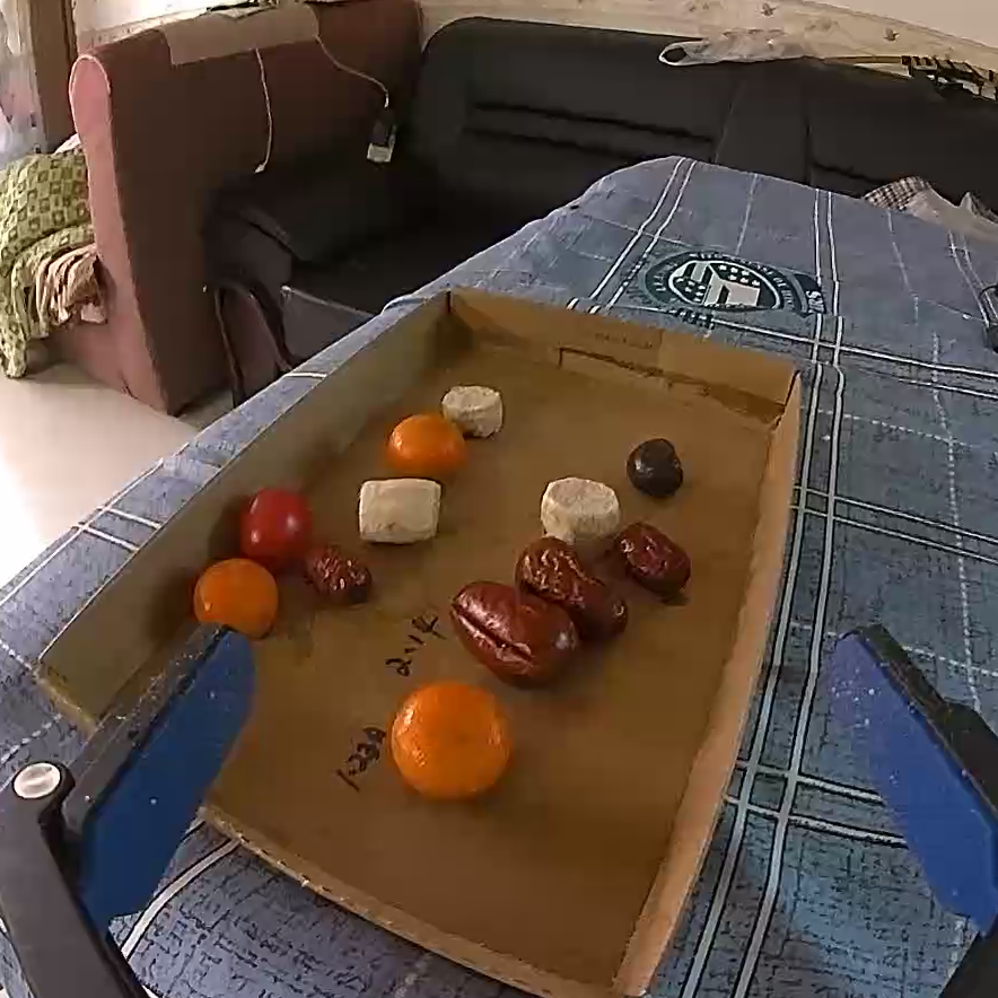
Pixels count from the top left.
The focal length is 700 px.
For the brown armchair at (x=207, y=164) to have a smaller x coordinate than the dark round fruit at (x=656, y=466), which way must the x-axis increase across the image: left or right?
right

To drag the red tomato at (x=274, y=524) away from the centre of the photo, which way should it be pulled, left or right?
left

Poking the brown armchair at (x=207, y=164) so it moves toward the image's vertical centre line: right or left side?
left

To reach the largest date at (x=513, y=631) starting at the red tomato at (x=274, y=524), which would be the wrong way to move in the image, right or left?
left

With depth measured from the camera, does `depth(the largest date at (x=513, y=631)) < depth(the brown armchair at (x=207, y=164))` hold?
yes

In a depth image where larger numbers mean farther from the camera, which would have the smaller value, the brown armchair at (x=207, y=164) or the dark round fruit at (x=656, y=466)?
the dark round fruit

